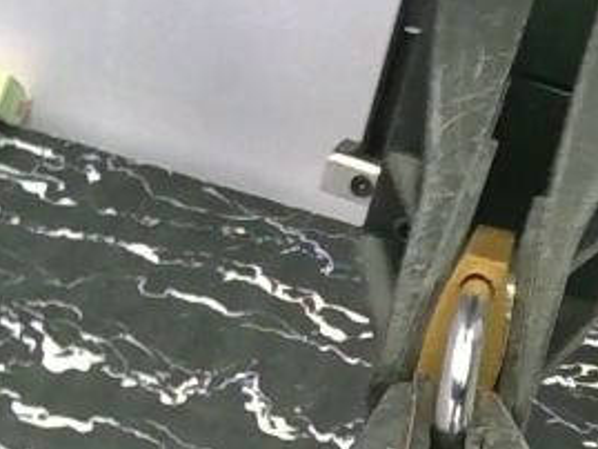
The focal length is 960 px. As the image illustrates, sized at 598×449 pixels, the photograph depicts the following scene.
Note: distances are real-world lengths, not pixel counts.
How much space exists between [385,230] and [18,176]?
653 mm

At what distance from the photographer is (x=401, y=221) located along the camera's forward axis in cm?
22.0

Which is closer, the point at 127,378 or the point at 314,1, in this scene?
the point at 127,378

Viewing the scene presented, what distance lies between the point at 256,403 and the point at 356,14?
0.32m

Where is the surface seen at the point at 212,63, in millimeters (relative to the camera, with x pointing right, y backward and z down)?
(-68, -845, -135)

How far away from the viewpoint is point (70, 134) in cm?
88.9

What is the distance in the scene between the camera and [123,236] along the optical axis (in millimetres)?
794

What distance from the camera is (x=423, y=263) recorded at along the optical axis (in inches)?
6.64

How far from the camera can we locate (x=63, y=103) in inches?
35.44

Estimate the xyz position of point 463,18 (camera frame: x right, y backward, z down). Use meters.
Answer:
(0.032, -0.187, -0.040)

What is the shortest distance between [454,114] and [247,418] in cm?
51.9

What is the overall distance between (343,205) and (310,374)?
0.20m

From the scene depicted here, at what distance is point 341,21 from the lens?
79.6 centimetres

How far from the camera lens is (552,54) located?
0.21 metres

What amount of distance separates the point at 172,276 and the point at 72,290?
74 millimetres

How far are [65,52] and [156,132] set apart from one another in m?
0.10

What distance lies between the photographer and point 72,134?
2.919 ft

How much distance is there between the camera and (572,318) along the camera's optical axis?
0.21 m

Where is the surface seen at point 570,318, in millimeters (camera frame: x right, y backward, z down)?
(60, -206, 21)
